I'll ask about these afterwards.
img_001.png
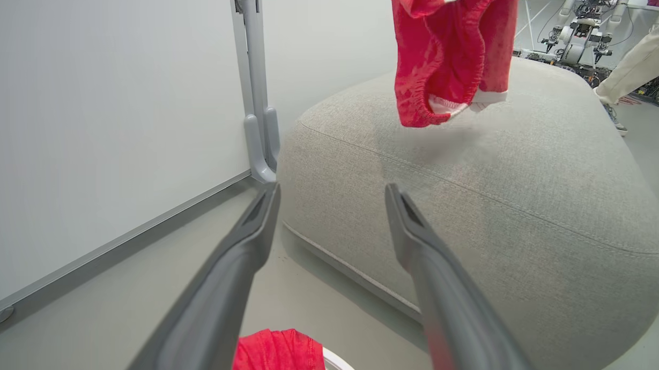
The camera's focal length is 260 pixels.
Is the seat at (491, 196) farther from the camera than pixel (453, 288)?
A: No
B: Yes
B
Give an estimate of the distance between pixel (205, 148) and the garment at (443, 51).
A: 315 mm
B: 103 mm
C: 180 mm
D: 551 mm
D
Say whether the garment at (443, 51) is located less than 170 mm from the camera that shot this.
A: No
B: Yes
A
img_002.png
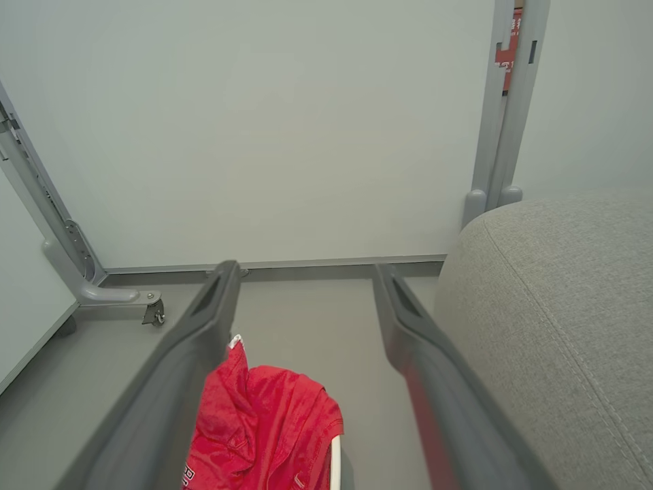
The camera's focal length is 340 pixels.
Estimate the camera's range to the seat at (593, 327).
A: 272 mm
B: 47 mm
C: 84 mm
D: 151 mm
A
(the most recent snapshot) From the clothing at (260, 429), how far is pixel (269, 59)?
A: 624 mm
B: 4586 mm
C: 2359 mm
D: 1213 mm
A
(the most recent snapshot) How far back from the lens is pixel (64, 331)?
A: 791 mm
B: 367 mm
A
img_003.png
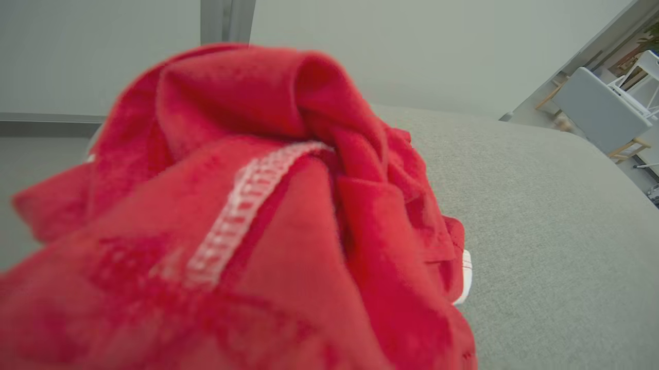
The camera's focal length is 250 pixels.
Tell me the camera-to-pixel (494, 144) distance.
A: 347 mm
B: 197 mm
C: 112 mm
A
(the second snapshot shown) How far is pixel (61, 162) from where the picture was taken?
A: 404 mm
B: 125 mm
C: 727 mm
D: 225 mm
C
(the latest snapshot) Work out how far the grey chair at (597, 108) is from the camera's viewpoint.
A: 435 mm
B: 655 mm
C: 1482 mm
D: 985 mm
C
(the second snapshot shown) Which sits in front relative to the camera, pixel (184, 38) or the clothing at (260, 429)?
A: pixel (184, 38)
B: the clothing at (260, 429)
B
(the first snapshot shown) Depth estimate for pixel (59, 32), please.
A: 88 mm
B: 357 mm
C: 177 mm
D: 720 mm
B
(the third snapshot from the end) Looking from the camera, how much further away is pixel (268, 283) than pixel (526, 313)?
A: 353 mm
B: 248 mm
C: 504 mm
B
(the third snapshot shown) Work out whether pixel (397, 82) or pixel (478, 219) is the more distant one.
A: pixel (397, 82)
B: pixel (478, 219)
A
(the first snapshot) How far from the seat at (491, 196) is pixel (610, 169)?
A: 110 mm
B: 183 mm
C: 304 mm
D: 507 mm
B
